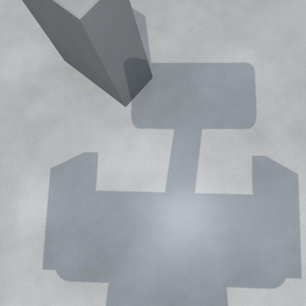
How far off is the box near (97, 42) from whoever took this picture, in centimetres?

19.6 centimetres

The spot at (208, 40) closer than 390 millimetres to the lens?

Yes

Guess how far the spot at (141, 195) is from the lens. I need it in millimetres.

247 millimetres

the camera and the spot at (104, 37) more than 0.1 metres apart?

Yes

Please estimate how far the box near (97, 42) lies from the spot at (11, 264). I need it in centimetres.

14.8 centimetres

